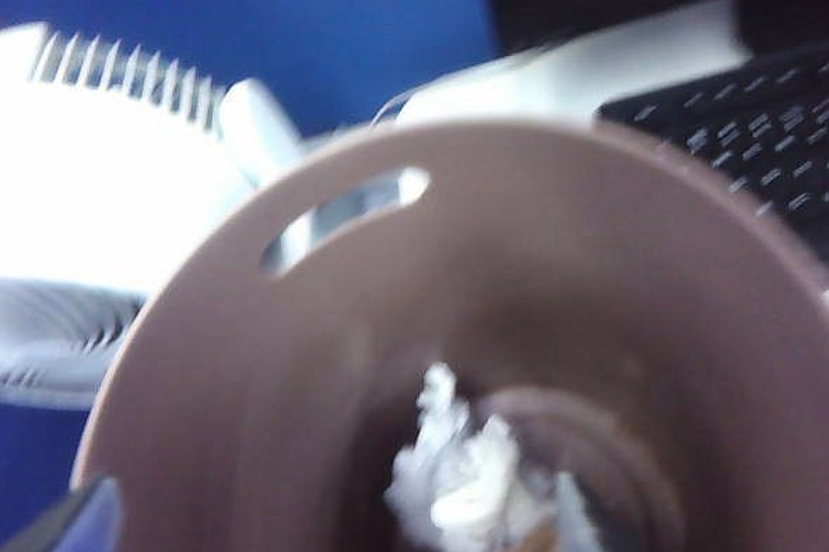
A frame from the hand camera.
Approach-axis distance from fingertips to the pink trash can at (522, 309), please. Answer: Approximately 16.2 cm.
how far left or right do the fingers have to go to be in line with the pink trash can at (522, 309) Answer: For the pink trash can at (522, 309): 6.4 cm right.
